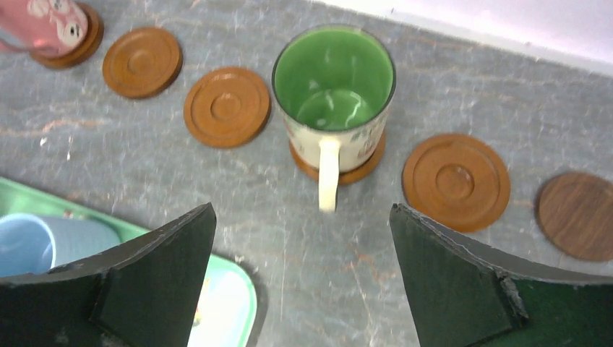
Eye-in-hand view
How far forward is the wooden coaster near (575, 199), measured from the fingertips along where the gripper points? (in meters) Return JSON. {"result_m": 0.099}
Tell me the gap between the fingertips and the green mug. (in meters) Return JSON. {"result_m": 0.193}
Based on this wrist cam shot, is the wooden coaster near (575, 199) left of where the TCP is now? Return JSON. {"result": false}
